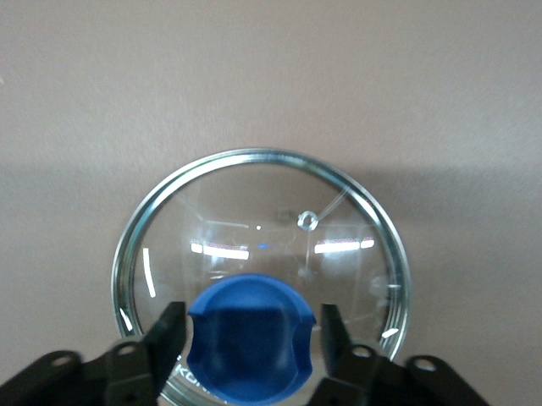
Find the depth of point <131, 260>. 0.191 m.
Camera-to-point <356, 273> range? 0.187 m.
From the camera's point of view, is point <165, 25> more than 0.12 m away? Yes.
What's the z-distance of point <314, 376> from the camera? 0.198 m.
